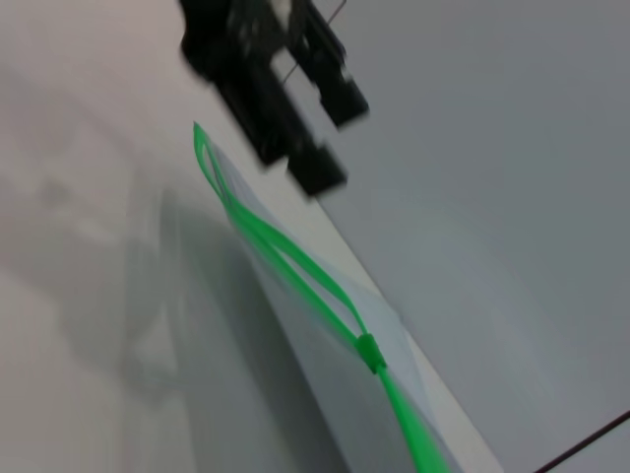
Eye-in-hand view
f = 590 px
(1) Please tell me whether point (160, 449) or point (241, 256) is farther from the camera.
Solution: point (241, 256)
(2) Please tell me whether point (535, 399) or point (147, 339) is farther from the camera.
Solution: point (535, 399)
(3) Please tell me whether point (31, 394) or point (392, 111) is farther from the camera.
Solution: point (392, 111)
